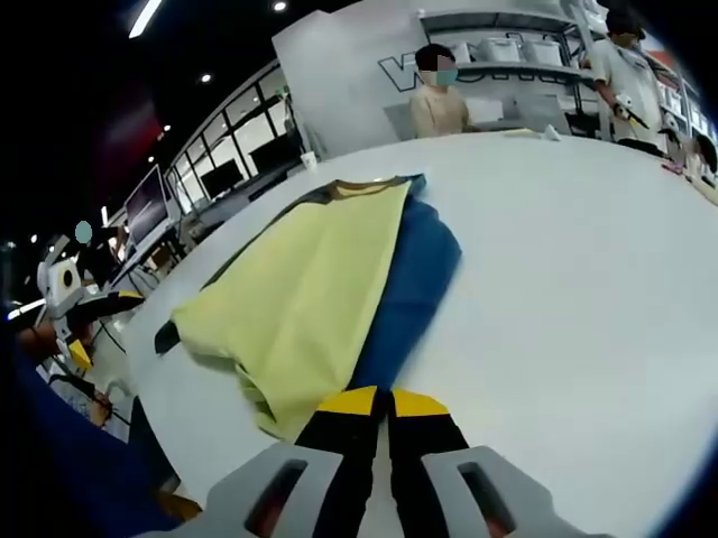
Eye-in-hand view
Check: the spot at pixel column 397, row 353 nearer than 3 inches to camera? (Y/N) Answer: N
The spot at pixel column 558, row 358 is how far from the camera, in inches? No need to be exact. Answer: Close to 4 inches.
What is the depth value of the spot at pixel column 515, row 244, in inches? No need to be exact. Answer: Roughly 8 inches from the viewpoint.
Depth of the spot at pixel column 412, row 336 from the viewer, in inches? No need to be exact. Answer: Depth: 6 inches.
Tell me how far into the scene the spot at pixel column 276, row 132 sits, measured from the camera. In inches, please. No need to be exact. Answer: It's roughly 124 inches from the lens.
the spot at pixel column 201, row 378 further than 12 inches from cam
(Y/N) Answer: N
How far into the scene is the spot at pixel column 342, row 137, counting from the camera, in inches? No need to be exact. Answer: Approximately 93 inches.
